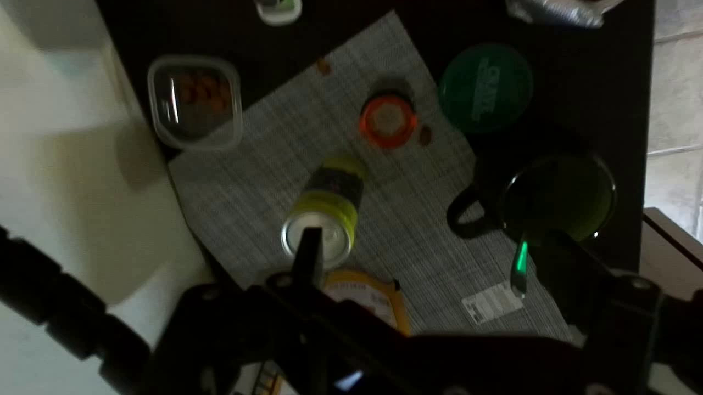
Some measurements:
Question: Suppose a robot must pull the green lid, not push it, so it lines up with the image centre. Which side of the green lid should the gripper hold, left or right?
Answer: left

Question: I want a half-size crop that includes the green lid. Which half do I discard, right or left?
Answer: left

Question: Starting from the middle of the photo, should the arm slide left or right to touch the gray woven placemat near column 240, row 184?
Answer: left

